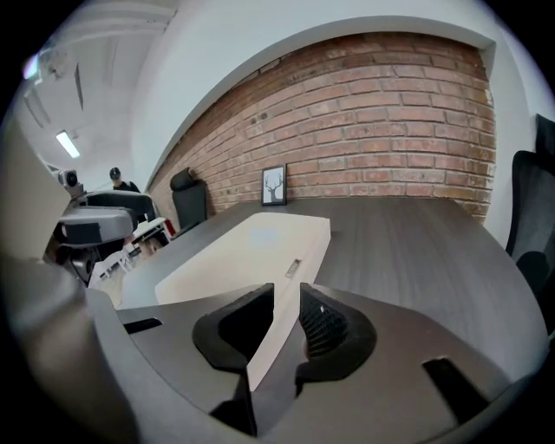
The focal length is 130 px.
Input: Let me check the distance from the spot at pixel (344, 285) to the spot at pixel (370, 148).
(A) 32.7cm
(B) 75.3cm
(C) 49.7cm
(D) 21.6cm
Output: C
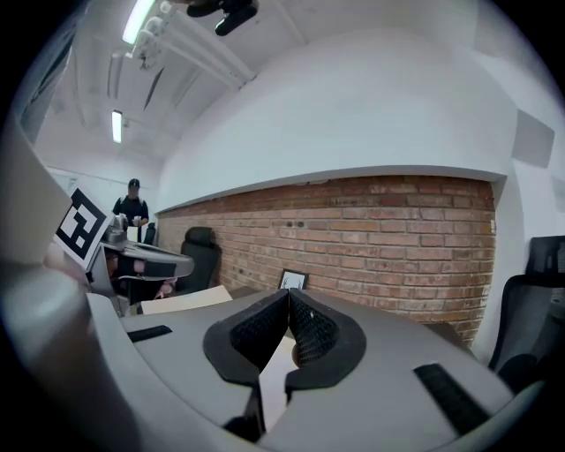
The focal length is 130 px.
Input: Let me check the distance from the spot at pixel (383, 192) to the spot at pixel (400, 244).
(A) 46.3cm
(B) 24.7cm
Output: B
